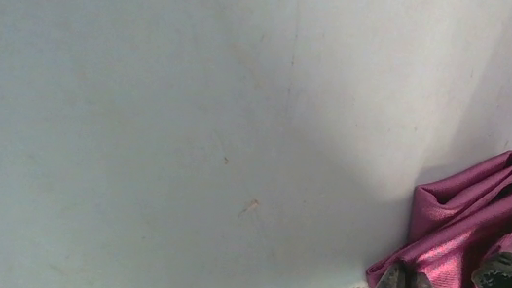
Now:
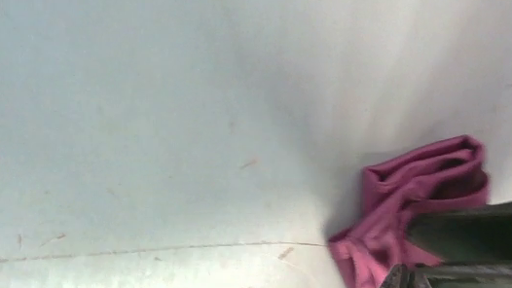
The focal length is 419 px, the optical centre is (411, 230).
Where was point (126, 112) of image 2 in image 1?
[73, 156]
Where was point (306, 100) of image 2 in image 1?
[322, 121]
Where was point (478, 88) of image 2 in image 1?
[511, 93]
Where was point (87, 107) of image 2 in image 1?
[8, 154]
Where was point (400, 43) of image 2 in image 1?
[436, 43]
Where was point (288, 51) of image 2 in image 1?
[303, 58]
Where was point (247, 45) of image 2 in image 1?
[249, 52]
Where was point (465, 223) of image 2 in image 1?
moved
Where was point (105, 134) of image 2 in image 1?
[42, 190]
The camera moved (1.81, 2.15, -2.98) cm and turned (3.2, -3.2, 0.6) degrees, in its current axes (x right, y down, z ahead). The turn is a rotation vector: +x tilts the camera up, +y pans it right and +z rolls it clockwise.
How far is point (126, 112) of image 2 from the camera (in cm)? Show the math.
Same point in image 1: (73, 156)
Lens distortion: small
Corrected for the turn = (73, 156) rotated by (-3.2, 3.2, -0.6) degrees = (112, 186)
Disparity in y = 186 − 112 = 74 px
Pixels from centre = 186 − 230 = -44 px
Depth = (focal length × move down − pixels from centre × move ahead) ÷ disparity = (419 × 2.15 − (-44) × (-2.98)) ÷ 74 = (900.85 − 131.12) ÷ 74 = 769.73 ÷ 74 = 10.4 cm
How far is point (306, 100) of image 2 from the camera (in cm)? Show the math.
Same point in image 1: (322, 121)
Lens distortion: small
Corrected for the turn = (322, 121) rotated by (-3.2, 3.2, -0.6) degrees = (346, 147)
Disparity in y = 147 − 100 = 47 px
Pixels from centre = 147 − 230 = -83 px
Depth = (focal length × move down − pixels from centre × move ahead) ÷ disparity = (419 × 2.15 − (-83) × (-2.98)) ÷ 47 = (900.85 − 247.34) ÷ 47 = 653.51 ÷ 47 = 13.9 cm
